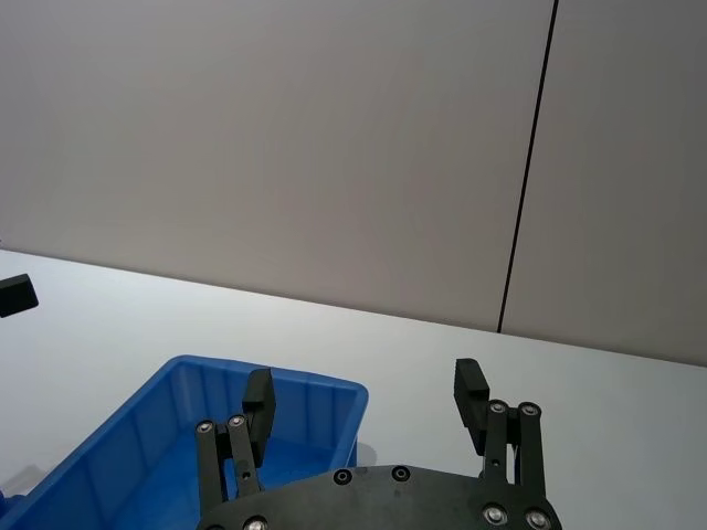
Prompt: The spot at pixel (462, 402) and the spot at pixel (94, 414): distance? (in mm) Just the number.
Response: 406

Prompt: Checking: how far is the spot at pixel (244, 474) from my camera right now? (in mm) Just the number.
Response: 120

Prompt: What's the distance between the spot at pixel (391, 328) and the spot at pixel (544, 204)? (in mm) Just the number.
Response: 238

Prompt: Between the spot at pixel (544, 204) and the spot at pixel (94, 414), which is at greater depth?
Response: spot at pixel (544, 204)

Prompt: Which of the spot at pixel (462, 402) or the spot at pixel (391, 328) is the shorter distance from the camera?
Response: spot at pixel (462, 402)

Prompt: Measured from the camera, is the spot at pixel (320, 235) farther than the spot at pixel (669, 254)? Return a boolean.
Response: true

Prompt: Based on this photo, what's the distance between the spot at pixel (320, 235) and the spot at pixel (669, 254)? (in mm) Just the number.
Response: 412

